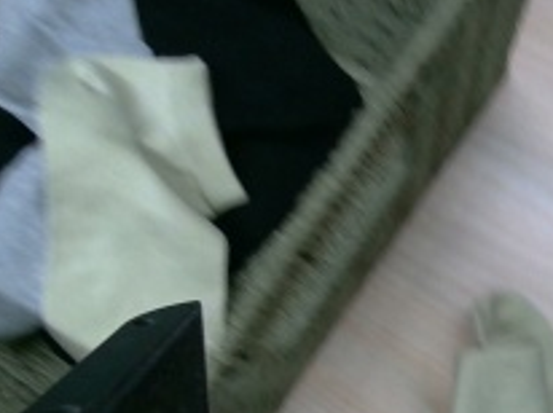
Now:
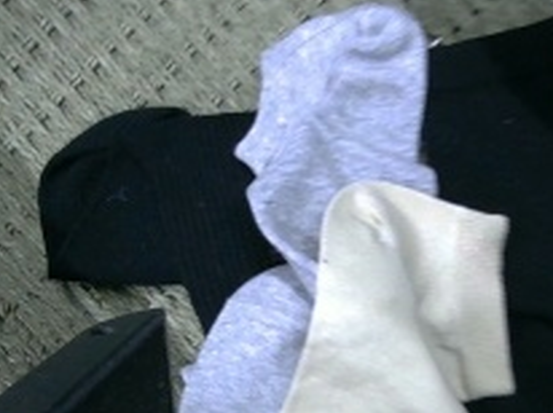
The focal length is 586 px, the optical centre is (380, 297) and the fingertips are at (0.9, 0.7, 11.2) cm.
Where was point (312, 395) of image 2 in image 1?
[68, 224]
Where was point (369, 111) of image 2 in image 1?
[85, 10]
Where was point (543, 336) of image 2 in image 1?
[262, 148]
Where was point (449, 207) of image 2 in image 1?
[158, 64]
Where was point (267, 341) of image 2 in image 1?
[25, 193]
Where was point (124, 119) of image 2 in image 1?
out of view
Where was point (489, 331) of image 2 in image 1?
[208, 148]
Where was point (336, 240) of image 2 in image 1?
[53, 92]
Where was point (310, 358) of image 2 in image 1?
[54, 190]
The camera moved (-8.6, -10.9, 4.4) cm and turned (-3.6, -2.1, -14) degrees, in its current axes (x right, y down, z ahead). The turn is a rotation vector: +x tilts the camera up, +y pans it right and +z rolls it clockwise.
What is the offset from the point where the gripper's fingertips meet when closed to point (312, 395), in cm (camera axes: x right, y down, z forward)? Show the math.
Same point in image 1: (68, 224)
Lens distortion: small
Without the rotation = (68, 224) rotated by (3.6, 2.1, 14) degrees = (122, 118)
Disparity in y = 118 - 395 = -277 px
Pixels from centre = 118 - 297 = -179 px
Depth = (focal length · move down - pixels from centre · move ahead) / disparity = (586 · (-10.9) - (-179) · 4.4) / (-277) = (-6387.4 - (-787.6)) / (-277) = -5599.8 / (-277) = 20.2 cm
Right of the camera = (x - centre x) · depth / focal length = (312 - 380) · 20.2 / 586 = -2.3 cm
Down from the camera = (y - centre y) · depth / focal length = (395 - 297) · 20.2 / 586 = 3.4 cm
Offset = (right, down, depth) - fingertips = (-2.3, 3.4, 20.2) - (0.9, 0.7, 11.2) = (-3.2, 2.7, 9.0) cm
Would the fingertips close on that exact spot? no
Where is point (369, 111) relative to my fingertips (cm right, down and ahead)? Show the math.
Same point in image 1: (85, 10)
Lens distortion: small
Without the rotation = (85, 10) rotated by (3.6, 2.1, 14) degrees = (185, -95)
Disparity in y = -95 - 111 = -206 px
Pixels from centre = -95 - 297 = -392 px
Depth = (focal length · move down - pixels from centre · move ahead) / disparity = (586 · (-10.9) - (-392) · 4.4) / (-206) = (-6387.4 - (-1724.8)) / (-206) = -4662.6 / (-206) = 22.6 cm
Right of the camera = (x - centre x) · depth / focal length = (369 - 380) · 22.6 / 586 = -0.4 cm
Down from the camera = (y - centre y) · depth / focal length = (111 - 297) · 22.6 / 586 = -7.2 cm
Offset = (right, down, depth) - fingertips = (-0.4, -7.2, 22.6) - (0.9, 0.7, 11.2) = (-1.3, -7.9, 11.4) cm
Would the fingertips close on that exact spot? no
